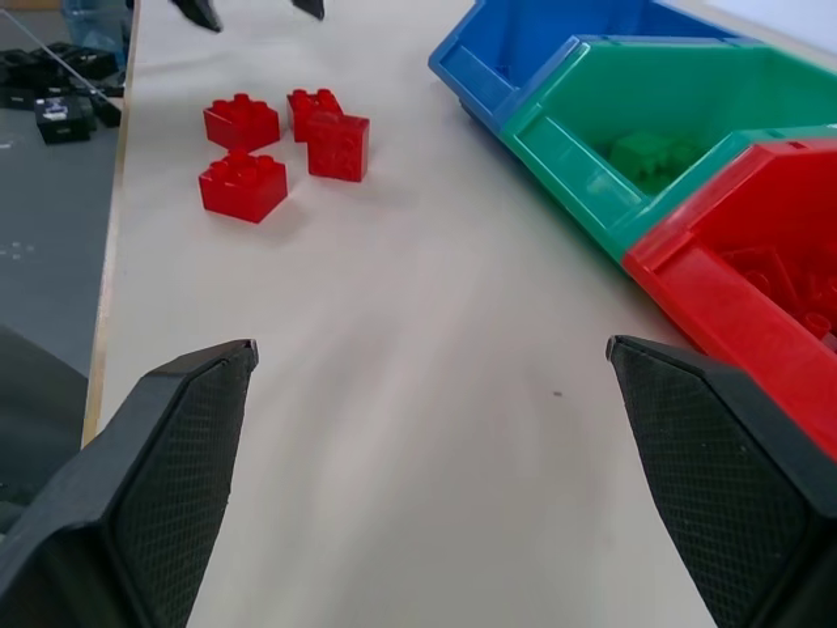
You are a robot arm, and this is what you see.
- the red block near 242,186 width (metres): 0.042
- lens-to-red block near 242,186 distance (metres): 0.248
